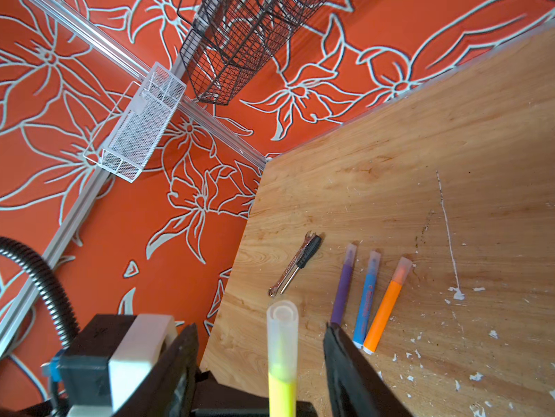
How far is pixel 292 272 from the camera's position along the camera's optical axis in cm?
51.6

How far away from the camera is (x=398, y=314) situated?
0.335m

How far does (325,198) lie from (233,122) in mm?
421

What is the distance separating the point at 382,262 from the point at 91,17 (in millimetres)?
853

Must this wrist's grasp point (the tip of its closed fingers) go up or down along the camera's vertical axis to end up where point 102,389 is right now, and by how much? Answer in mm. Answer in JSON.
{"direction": "down", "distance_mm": 32}

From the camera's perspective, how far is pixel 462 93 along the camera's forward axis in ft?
1.330

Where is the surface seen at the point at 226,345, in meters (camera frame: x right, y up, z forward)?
(-0.128, -0.316, 0.579)

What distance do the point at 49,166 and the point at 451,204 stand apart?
80.0cm

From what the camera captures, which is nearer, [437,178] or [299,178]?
[437,178]

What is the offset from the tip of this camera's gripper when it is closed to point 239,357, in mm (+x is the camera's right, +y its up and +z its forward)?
(-80, -266, 435)

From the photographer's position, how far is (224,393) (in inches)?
6.46

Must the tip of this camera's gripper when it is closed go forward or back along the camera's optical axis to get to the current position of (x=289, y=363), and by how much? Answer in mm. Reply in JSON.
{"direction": "forward", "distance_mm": 23}

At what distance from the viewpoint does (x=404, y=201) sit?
39.9 cm

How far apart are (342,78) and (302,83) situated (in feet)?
0.314

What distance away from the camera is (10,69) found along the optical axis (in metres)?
0.480

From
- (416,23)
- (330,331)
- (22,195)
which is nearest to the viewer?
(330,331)

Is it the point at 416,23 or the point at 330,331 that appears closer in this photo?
the point at 330,331

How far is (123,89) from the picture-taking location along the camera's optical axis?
0.627m

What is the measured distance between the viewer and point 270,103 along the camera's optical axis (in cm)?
65.4

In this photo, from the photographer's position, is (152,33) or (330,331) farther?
(152,33)

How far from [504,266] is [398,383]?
0.176 metres

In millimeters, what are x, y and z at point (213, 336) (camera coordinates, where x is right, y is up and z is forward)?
(-180, -328, 640)

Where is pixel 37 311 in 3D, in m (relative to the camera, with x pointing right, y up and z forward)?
(-0.516, -0.206, 0.470)

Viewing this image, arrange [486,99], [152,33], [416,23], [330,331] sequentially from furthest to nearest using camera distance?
[152,33] > [416,23] > [486,99] > [330,331]

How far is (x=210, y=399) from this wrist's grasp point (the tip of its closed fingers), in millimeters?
107

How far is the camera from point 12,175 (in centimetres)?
46.6

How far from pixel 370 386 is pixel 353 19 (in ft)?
1.752
